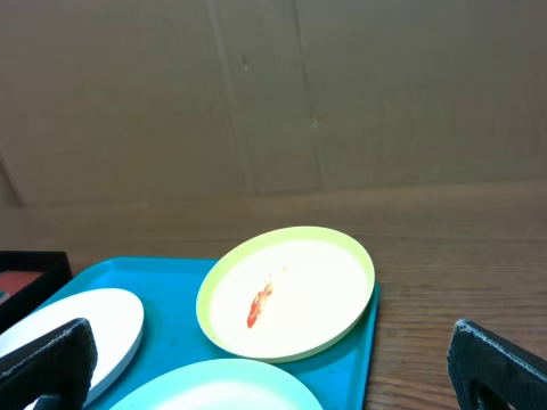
What is the depth value of point x=509, y=391, in cm? A rough figure will do.
Relative to the camera, point x=509, y=391 sits at a depth of 7 centimetres.
Point x=248, y=162: less than 30 centimetres from camera? (Y/N)
N
Need depth of point x=33, y=245 from the camera. (in cm) A rough figure will do.
The camera sees point x=33, y=245 at a depth of 71 centimetres.
What is the depth value of point x=431, y=325, in cm? A rough figure will do.
The z-distance from the camera to point x=431, y=325 is 33 centimetres.
What's the camera-distance offset of point x=15, y=84 beyond point x=543, y=165, in cm? A rough figure will do.
The distance from the camera to point x=15, y=84 exceeds that to point x=543, y=165 by 28 centimetres.
Find the distance between point x=474, y=162 and the camera. (in cm) A rough figure will do.
Seen from the camera, point x=474, y=162 lies at a depth of 56 centimetres.
